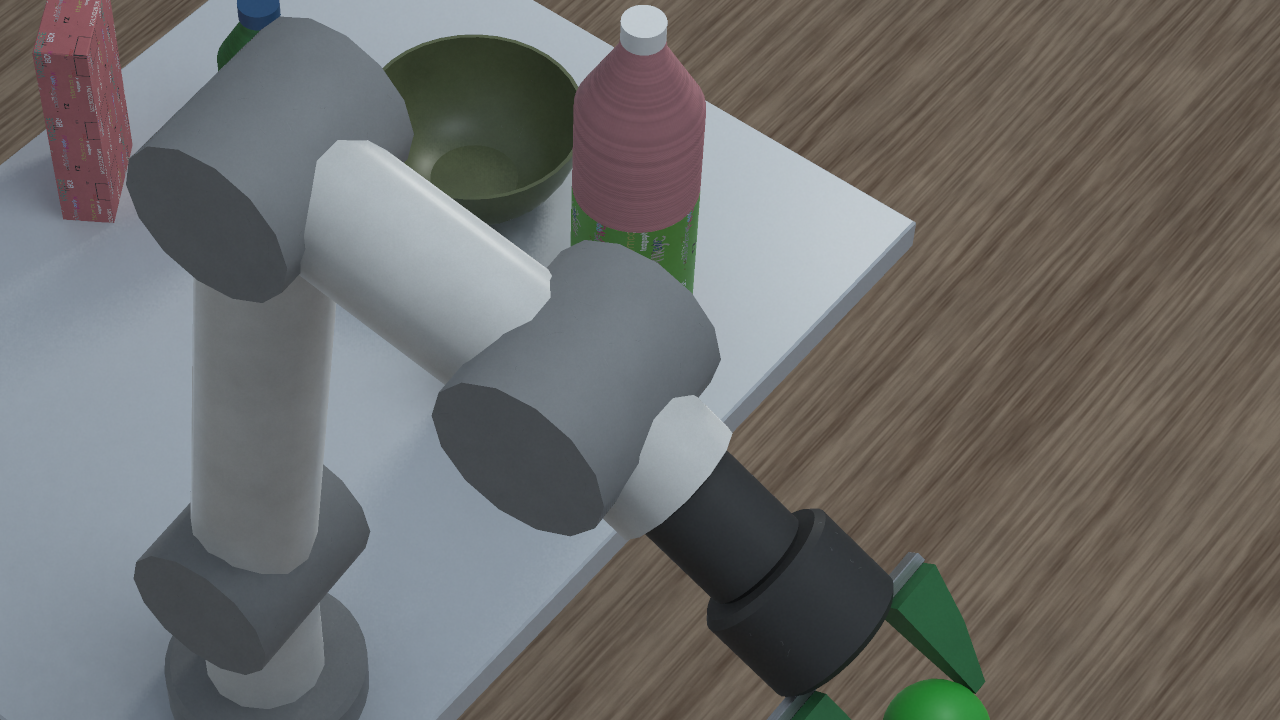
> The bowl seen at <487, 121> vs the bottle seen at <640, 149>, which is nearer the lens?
the bottle
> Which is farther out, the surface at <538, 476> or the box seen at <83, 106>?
the box seen at <83, 106>
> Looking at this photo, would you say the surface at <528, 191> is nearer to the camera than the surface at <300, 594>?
no
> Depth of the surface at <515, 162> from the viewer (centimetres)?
219 centimetres
